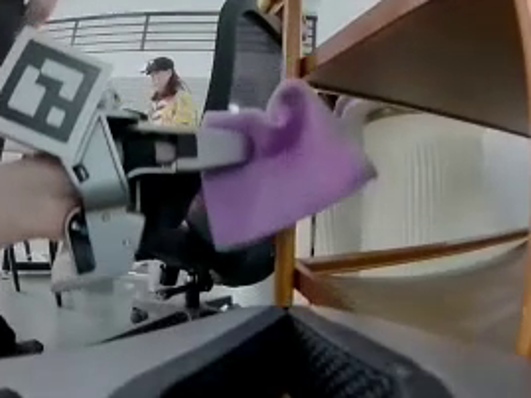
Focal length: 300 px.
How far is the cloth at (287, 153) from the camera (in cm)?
26.1
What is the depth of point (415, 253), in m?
0.375
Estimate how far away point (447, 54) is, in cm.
20.6
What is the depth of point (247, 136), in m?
0.247
